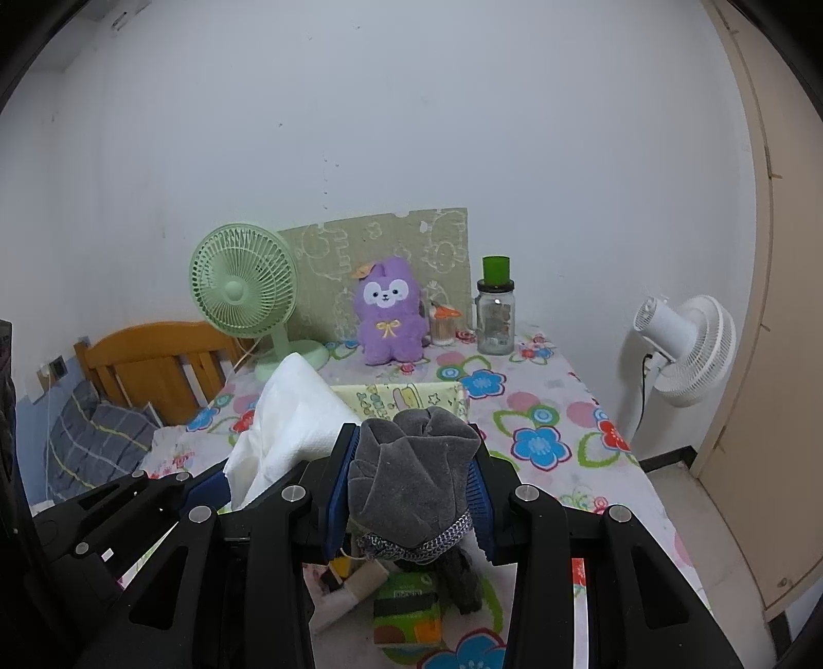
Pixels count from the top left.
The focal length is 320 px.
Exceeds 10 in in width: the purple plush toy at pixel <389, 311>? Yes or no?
No.
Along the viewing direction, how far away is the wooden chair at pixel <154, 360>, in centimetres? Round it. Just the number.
76
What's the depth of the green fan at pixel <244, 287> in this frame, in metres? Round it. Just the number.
0.47
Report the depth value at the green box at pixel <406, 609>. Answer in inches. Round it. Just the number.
8
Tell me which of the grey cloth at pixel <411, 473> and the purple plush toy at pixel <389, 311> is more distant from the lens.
purple plush toy
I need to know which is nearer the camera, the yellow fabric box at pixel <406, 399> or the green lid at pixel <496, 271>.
yellow fabric box
